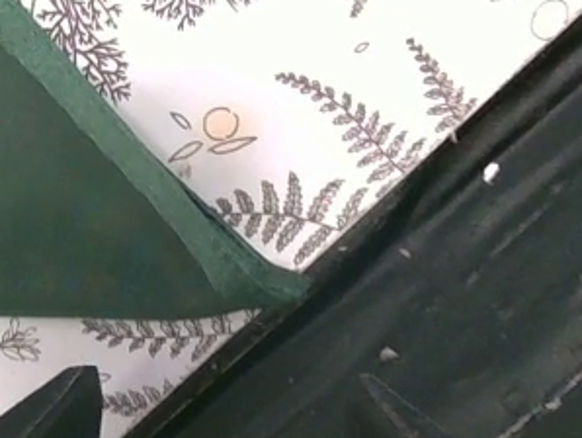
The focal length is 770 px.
So how far away from us is pixel <520, 116> in this picture? (Unit: centimeters) A rough figure will do. Digits only.
=> 18
Roughly how far is pixel <90, 417> from pixel <319, 122> in the actual scene? (Unit: centimeters) A rough figure will do. Digits only.
=> 8
How far apart are pixel <520, 116> and pixel <325, 421> in real space, point to point? (Unit: centimeters) A rough figure will do. Digits only.
=> 9
What depth does the camera see pixel <319, 122> at? (Unit: centimeters) A rough figure will do. Digits only.
=> 17
